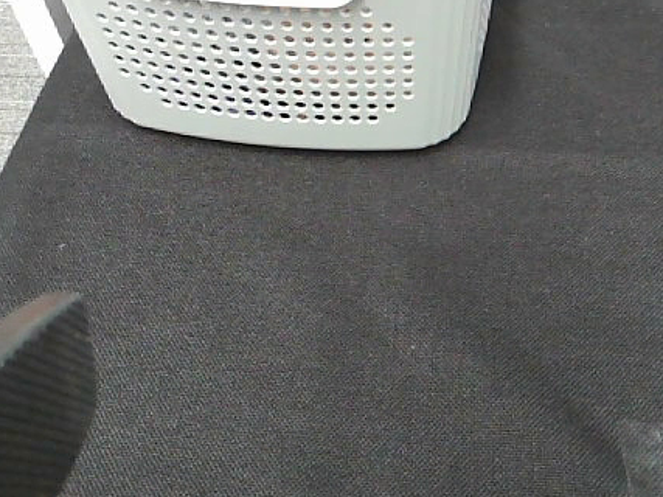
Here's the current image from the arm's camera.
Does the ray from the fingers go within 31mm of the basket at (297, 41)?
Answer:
Nope.
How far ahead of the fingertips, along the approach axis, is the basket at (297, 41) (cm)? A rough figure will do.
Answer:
28
